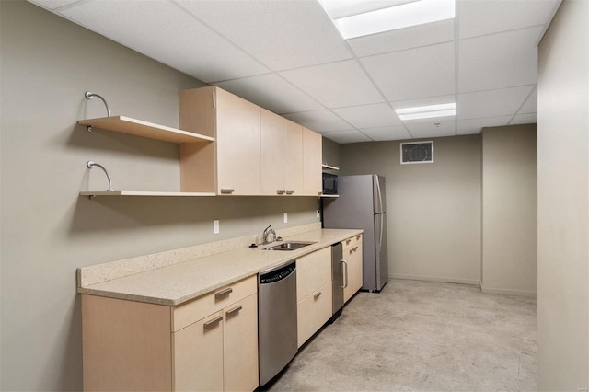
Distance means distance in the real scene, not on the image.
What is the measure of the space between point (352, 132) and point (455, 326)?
278 centimetres

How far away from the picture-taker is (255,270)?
91.2 inches

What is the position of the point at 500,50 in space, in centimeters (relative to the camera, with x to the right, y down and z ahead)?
(133, -94, 228)

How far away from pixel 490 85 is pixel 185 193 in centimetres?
263

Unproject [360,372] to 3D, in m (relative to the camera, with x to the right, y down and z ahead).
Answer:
(0.51, 1.38, 2.76)

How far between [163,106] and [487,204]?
14.4 ft

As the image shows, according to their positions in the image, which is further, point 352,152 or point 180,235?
point 352,152

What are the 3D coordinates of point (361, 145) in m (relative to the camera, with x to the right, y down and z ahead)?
(1.14, -0.86, 6.06)

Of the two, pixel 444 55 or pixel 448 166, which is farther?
pixel 448 166

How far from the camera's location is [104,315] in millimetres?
1833

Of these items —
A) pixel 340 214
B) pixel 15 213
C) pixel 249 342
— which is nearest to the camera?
pixel 15 213

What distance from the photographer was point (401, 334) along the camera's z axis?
348 centimetres

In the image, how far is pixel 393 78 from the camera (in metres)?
2.79

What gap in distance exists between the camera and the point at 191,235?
2695 mm

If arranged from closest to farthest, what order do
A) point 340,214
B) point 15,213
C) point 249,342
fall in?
point 15,213, point 249,342, point 340,214

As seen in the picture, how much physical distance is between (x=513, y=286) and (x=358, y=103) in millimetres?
3448

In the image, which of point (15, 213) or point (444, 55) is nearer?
point (15, 213)

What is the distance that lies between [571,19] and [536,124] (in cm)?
361

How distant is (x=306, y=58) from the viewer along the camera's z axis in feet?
7.80

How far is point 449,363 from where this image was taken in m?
2.87

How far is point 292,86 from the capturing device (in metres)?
2.95

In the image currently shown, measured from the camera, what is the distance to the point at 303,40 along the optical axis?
2113 millimetres

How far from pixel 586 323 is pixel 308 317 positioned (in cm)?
213
